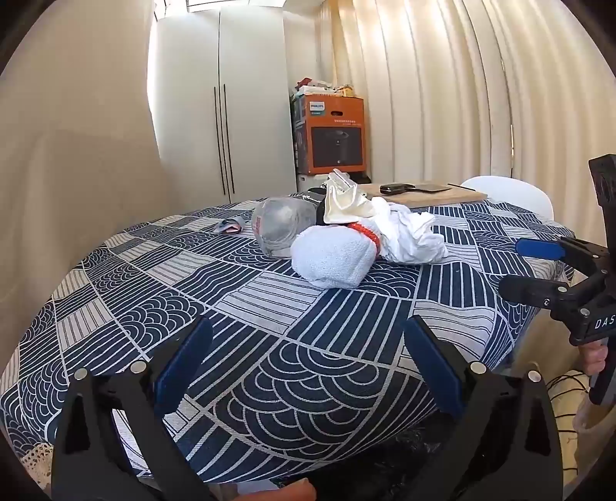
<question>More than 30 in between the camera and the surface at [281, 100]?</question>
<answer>Yep</answer>
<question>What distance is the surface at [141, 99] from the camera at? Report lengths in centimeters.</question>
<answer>About 70.6 cm.</answer>
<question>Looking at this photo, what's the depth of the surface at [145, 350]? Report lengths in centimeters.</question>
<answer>13.4 cm from the camera.</answer>
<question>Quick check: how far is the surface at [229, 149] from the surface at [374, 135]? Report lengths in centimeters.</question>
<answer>It's about 97.3 cm.</answer>
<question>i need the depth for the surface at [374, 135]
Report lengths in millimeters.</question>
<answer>About 1392 mm from the camera.</answer>
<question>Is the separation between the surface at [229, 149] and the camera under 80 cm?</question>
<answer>Nope</answer>
